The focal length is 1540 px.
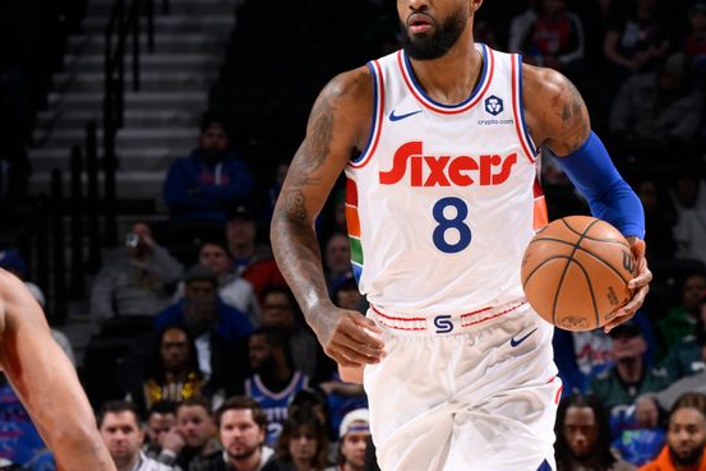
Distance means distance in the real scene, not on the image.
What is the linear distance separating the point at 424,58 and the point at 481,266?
2.22 feet

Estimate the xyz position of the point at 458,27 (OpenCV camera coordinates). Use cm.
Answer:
(33, -65, 485)

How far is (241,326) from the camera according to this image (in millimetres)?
10752

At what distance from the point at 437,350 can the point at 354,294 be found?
546 cm

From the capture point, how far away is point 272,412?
1001 centimetres

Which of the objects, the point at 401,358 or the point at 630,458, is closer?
the point at 401,358

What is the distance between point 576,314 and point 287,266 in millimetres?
899

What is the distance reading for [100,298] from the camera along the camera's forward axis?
1170 cm

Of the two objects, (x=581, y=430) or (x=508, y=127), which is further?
(x=581, y=430)

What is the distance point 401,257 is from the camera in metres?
4.80

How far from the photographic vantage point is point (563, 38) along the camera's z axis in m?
13.5

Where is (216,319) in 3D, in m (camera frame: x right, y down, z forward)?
(-0.94, 0.58, 10.64)

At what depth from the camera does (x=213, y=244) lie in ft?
37.7

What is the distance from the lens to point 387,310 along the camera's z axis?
4857 millimetres

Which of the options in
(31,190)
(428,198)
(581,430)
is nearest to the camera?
(428,198)

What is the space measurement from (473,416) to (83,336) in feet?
25.1

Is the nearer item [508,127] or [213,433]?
[508,127]

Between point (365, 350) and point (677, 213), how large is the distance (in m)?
8.12

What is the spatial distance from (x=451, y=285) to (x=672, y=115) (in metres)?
8.49

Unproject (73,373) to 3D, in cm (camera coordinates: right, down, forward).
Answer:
(-63, 31, 345)

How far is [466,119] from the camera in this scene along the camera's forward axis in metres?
4.78

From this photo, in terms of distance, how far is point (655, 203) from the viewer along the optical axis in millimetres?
11909

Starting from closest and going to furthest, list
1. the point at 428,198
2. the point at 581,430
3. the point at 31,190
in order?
the point at 428,198 → the point at 581,430 → the point at 31,190
